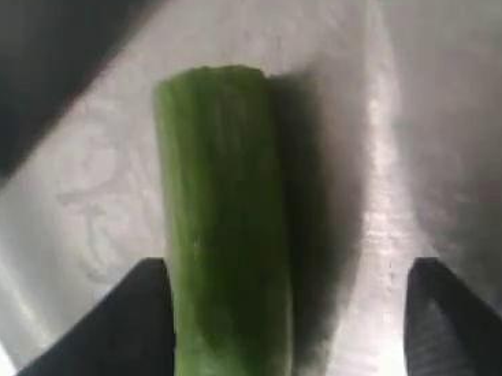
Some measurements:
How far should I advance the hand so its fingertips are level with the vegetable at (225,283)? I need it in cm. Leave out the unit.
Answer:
0.9
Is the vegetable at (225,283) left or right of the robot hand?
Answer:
left
